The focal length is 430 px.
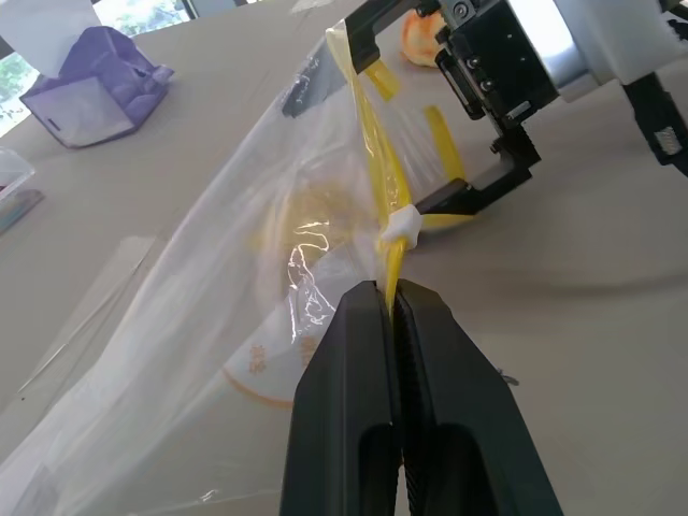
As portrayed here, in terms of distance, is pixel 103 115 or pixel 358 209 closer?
pixel 358 209

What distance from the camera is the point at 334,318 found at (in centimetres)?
8.0

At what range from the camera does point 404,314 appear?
0.079 m

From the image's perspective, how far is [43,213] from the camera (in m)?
0.356

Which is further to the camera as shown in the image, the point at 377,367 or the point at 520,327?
the point at 520,327

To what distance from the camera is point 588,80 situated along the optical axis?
133 mm

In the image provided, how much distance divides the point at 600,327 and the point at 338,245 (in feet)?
0.311

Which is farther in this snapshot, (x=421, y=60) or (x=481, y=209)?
(x=421, y=60)

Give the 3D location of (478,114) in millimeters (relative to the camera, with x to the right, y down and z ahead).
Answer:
(58, -63, 179)

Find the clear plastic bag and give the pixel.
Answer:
(216,313)

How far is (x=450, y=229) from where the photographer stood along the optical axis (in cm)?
19.6

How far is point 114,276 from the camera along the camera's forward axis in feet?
0.850

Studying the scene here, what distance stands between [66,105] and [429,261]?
39.7 centimetres

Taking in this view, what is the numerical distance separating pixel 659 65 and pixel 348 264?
0.108 meters

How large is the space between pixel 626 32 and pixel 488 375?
115 millimetres

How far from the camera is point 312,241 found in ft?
0.503

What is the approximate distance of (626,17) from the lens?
118mm

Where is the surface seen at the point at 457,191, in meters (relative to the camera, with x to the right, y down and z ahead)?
(0.050, -0.030, 0.183)
